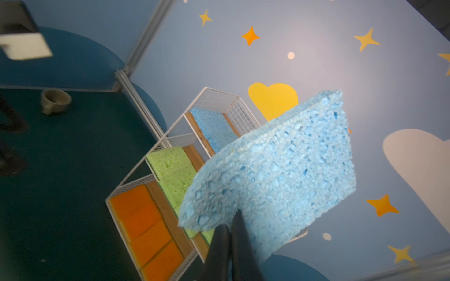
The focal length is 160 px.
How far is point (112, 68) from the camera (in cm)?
74.3
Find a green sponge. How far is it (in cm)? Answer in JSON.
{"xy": [167, 160], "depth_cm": 42.3}
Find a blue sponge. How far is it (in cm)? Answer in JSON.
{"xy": [282, 175], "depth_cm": 9.3}
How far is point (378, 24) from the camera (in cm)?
41.9
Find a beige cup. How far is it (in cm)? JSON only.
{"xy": [55, 98], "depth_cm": 54.5}
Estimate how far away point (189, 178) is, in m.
0.434
